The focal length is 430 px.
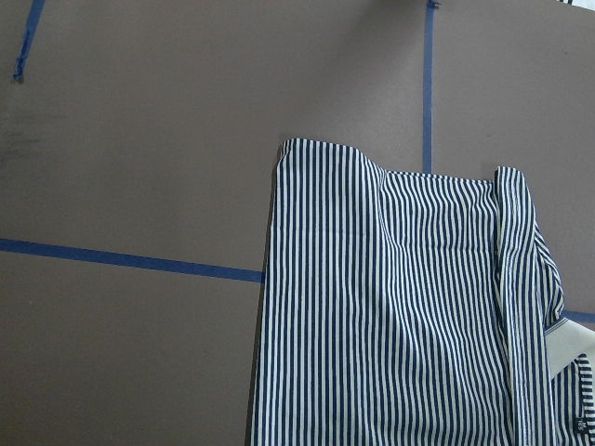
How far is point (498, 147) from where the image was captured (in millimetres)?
475

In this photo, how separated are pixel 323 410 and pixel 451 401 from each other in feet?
0.385

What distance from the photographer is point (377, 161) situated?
44.1 centimetres

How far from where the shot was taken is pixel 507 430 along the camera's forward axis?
0.388 meters

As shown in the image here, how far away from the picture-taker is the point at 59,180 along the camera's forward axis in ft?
1.214

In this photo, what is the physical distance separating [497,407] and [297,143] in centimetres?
30.5

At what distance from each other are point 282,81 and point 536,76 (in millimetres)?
309

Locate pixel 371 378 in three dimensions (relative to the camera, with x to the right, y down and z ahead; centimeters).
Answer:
(6.4, 13.5, 38.0)

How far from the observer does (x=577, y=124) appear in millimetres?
505

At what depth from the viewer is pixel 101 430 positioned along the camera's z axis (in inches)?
13.00

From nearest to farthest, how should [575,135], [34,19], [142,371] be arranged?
[142,371] < [34,19] < [575,135]

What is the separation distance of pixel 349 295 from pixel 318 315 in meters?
0.034

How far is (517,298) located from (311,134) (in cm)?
26.2

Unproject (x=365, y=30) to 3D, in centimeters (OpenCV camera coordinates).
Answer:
(7.5, -21.5, 47.6)

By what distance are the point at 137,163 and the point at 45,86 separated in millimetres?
109

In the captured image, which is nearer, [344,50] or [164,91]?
[164,91]

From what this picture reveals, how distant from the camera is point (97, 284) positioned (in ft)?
1.166

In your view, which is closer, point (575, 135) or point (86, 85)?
point (86, 85)

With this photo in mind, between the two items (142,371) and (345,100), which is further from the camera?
(345,100)

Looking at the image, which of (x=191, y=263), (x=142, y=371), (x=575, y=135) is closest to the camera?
(x=142, y=371)

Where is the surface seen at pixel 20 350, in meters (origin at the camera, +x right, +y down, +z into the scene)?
(-0.214, 0.097, 0.332)

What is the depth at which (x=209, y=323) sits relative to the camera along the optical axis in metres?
0.366

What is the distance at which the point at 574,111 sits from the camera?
1.670ft
